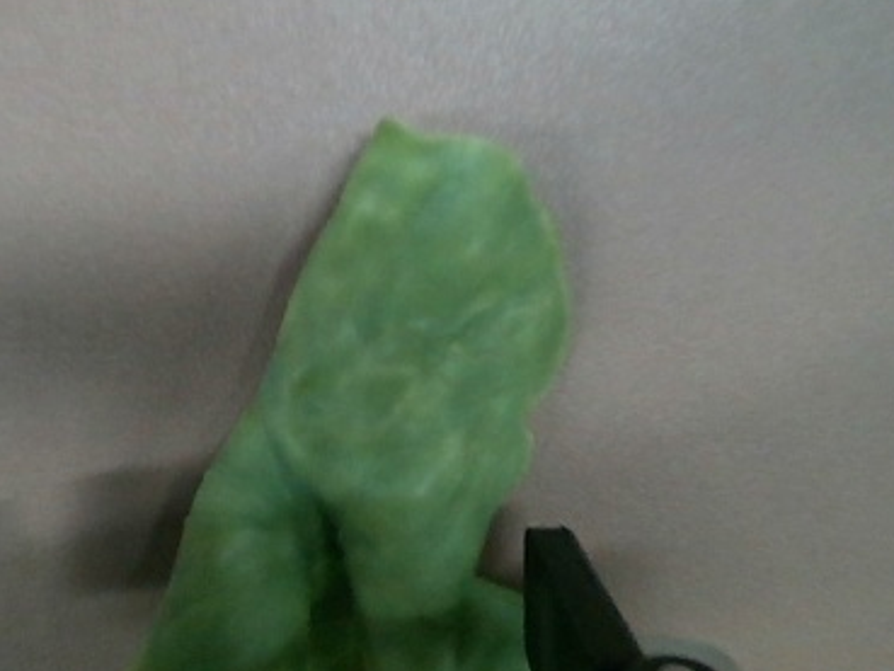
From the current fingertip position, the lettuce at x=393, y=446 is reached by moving 1 inch right, 1 inch up and 1 inch back.
